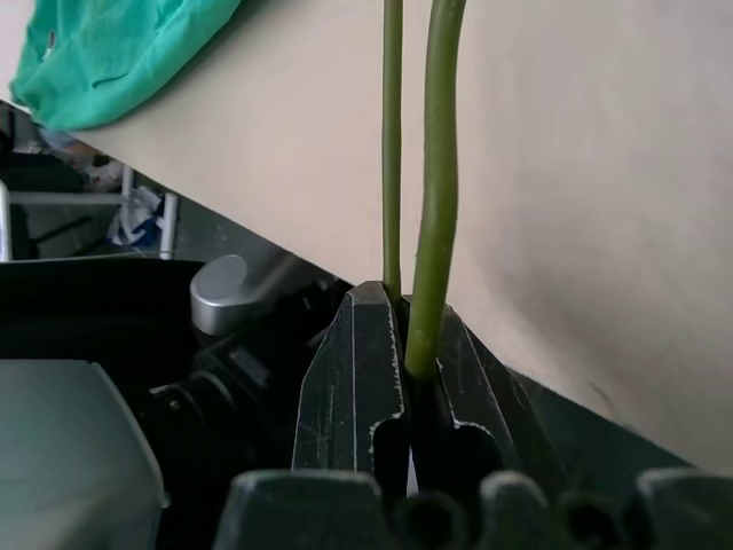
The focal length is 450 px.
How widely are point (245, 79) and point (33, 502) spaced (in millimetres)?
203

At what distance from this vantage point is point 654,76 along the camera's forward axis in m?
0.09

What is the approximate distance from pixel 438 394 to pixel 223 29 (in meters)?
0.18

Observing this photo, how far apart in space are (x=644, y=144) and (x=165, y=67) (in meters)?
0.21

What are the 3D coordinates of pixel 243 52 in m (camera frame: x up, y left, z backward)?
(0.089, 0.048, -0.181)

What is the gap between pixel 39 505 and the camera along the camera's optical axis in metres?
0.20

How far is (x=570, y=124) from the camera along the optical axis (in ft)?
0.34

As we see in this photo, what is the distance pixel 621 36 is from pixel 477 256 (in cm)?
5.8

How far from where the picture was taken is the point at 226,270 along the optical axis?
0.40 metres

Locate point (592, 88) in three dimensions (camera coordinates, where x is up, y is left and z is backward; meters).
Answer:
(0.041, -0.051, -0.100)

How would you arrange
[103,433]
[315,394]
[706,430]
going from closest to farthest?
[315,394], [706,430], [103,433]

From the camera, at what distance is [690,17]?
8.8 cm

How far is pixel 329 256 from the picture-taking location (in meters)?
0.16

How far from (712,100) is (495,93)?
45 mm

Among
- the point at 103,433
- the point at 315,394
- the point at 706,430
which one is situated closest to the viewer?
the point at 315,394

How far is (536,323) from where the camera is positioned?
0.374ft

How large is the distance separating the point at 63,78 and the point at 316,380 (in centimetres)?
32.9

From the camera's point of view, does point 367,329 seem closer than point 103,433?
Yes

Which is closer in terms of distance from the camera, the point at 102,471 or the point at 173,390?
the point at 102,471

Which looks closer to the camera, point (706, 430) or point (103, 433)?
point (706, 430)

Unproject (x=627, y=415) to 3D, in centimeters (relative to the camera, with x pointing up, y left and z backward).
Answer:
(-3.2, -6.0, -10.2)

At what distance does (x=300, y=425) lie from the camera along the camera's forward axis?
2.41 inches

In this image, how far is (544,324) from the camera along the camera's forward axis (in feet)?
0.37
